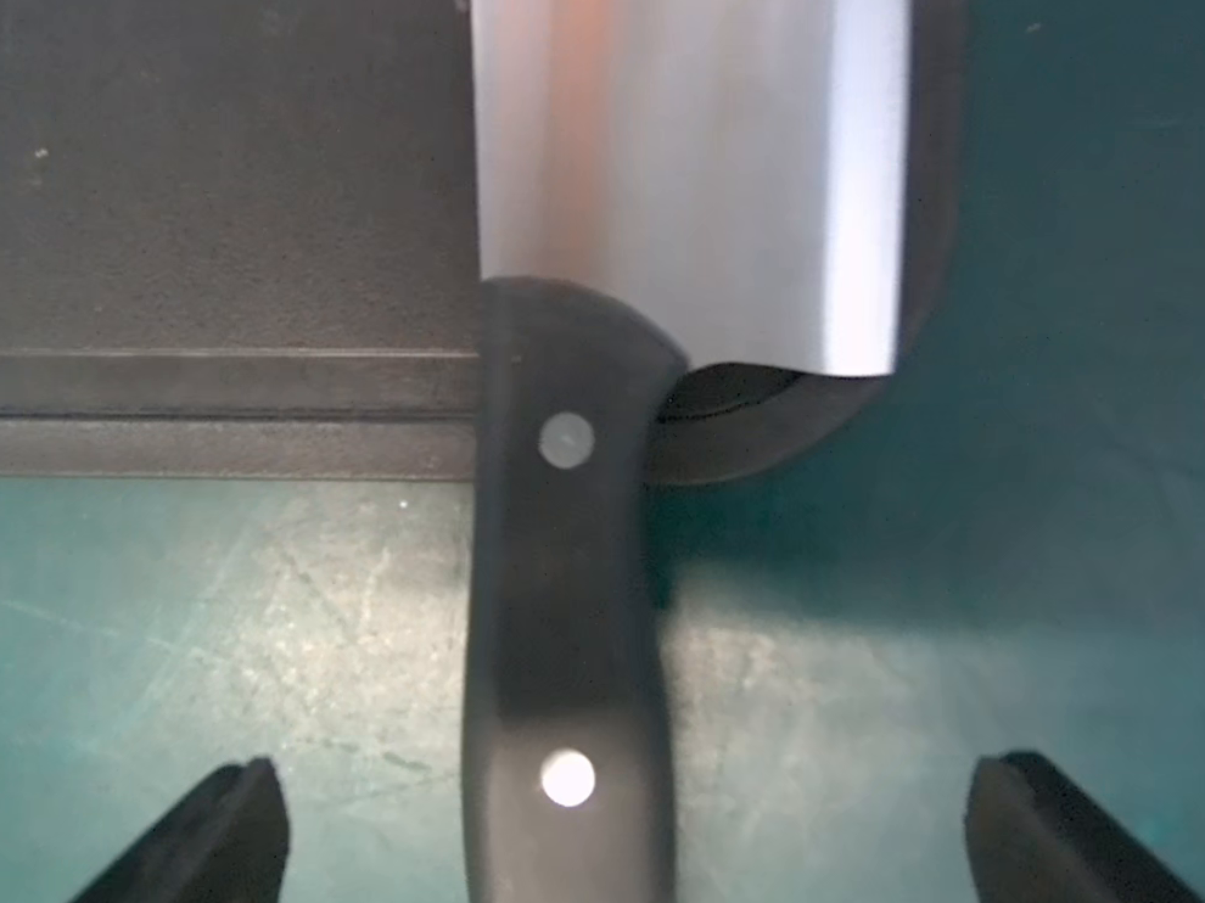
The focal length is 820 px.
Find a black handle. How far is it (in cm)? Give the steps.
Location: (564, 685)
Edges: (466, 704), (664, 699)
Size in the image = sqrt((664 - 466)**2 + (704 - 699)**2) = 198 px
True size ~ 2.8 cm
Depth = focal length * true size / size in the image = 820 * 2.8 / 198 = 11.6 cm
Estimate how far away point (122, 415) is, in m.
0.143
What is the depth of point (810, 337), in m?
0.134
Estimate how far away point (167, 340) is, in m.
0.141
